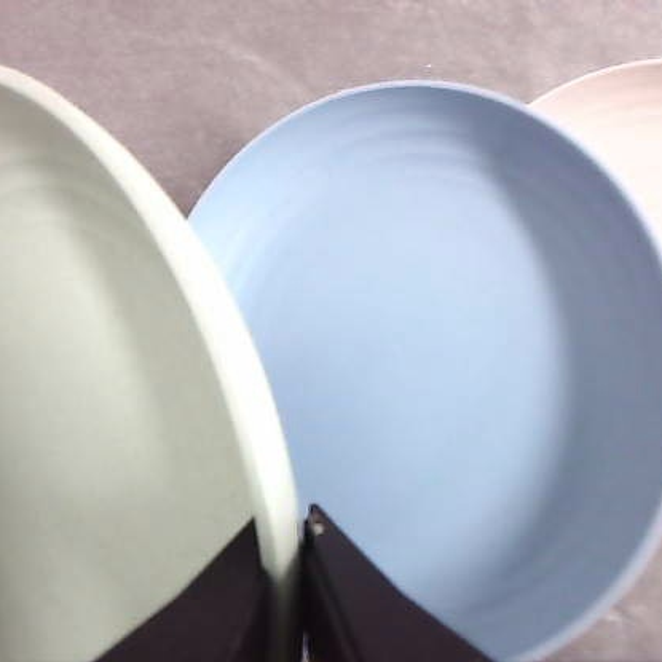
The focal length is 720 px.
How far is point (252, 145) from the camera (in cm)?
26.8
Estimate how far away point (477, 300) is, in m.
0.247
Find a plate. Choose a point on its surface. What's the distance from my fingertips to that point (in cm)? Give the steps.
Where the fingertips would meet: at (288, 530), depth ≈ 13.3 cm
Plate: at (449, 286), depth ≈ 25.4 cm
Ahead = object depth − fingertip depth = 25.4 − 13.3 = 12.1 cm
Right of the fingertips ≈ 5.6 cm
Down from the fingertips ≈ -6.1 cm
Straight-line distance = √(ahead² + right² + down²) = √(12.1² + 5.6² + (-6.1)²) = 14.7 cm
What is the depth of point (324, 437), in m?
0.286
